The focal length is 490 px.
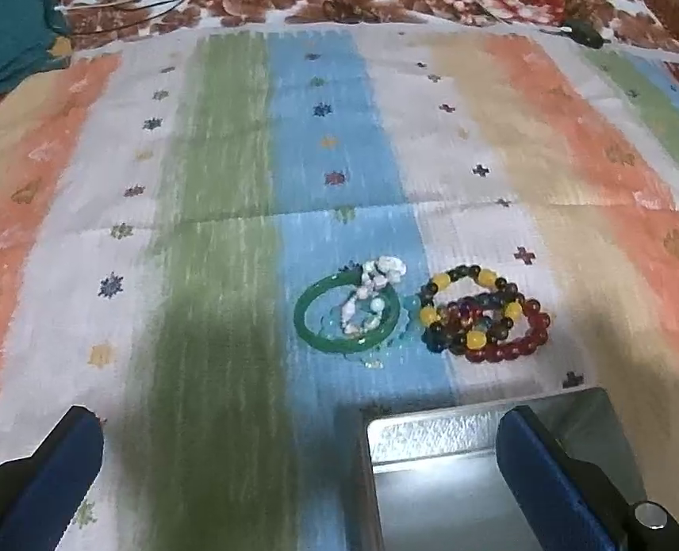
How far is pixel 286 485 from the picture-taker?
262mm

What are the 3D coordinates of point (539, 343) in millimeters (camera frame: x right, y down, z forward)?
(146, 49, 331)

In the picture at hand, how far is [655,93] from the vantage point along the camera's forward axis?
0.617m

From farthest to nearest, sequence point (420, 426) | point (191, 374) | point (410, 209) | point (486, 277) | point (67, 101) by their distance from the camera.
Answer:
1. point (67, 101)
2. point (410, 209)
3. point (486, 277)
4. point (191, 374)
5. point (420, 426)

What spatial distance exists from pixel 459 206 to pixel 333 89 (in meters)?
0.229

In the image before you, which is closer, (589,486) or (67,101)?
(589,486)

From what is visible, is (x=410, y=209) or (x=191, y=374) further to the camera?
(x=410, y=209)

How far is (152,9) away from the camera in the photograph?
70.4 cm

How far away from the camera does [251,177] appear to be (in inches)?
17.32

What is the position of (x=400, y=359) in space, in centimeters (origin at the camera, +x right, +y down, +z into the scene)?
(4.2, 5.7, 32.5)

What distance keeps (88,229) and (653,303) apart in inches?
19.50

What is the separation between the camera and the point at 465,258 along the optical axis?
37.8 centimetres

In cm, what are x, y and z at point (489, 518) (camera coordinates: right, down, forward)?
(9.0, 14.1, 25.0)

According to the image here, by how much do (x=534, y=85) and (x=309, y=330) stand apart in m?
0.476

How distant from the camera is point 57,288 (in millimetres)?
345

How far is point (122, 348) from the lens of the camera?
0.316 m

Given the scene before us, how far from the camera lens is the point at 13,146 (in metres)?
0.475

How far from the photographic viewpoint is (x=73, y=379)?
29.7 centimetres

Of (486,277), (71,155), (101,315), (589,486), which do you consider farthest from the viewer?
(71,155)

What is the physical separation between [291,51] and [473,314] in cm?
45.3

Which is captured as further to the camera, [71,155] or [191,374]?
[71,155]

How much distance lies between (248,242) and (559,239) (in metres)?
0.266

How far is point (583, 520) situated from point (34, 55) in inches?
33.26
